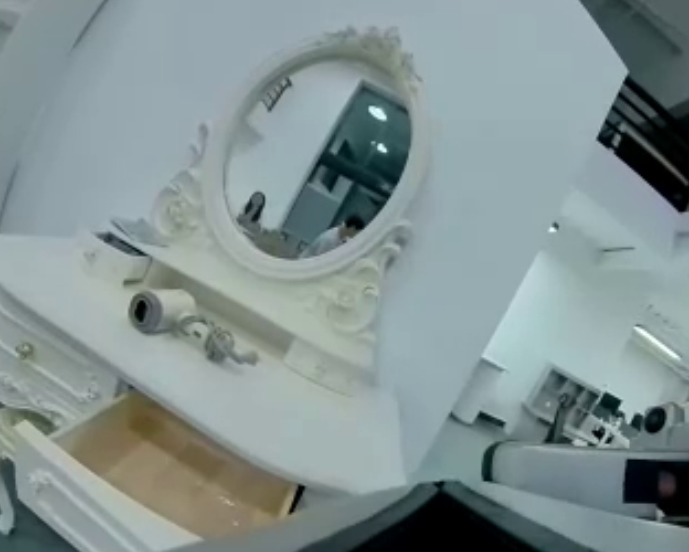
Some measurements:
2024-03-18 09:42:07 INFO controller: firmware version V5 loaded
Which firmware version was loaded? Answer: Version V5
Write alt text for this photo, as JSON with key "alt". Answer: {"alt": "A tilted view of an ornate white dressing table in a bright room"}
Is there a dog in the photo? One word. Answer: No
Are the camera and the hair dryer at 155,312 more than 100 centimetres apart? True or false? Answer: false
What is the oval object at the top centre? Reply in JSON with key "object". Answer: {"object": "mirror"}
Measure how far the hair dryer at 155,312 and the drawer at 168,455 are from each other. Answer: around 25.0 centimetres
What distance separates the drawer at 168,455 from the camera? Answer: around 51.8 centimetres
